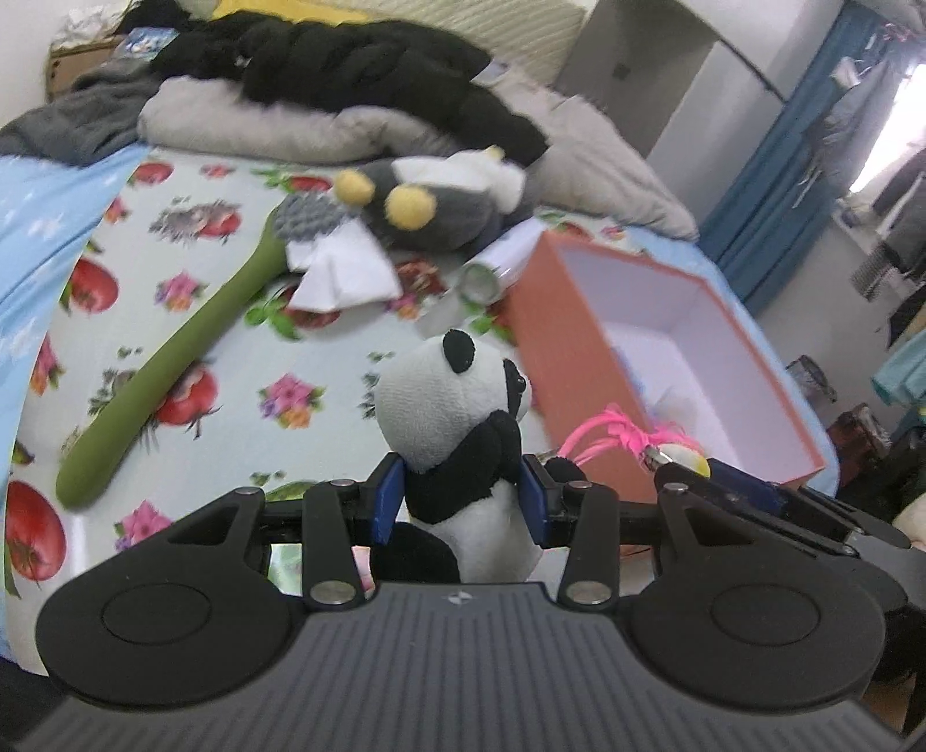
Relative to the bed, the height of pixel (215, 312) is 2 centimeters.
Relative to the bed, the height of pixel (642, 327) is 2 centimeters.
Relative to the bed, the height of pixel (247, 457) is 0 centimeters.
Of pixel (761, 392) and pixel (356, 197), pixel (356, 197) is lower.
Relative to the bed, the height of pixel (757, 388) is 11 centimeters.
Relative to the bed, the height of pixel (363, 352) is 0 centimeters.
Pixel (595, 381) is 9 centimeters above the bed.
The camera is 32 centimeters above the bed.
